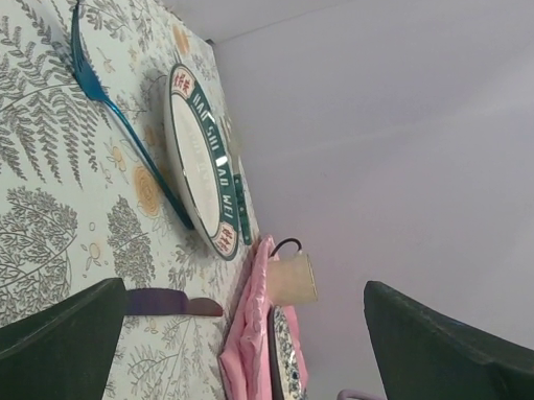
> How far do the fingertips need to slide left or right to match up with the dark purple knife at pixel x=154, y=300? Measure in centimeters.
6.0 cm to the left
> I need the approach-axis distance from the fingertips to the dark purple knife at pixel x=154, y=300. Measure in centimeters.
5.9 cm
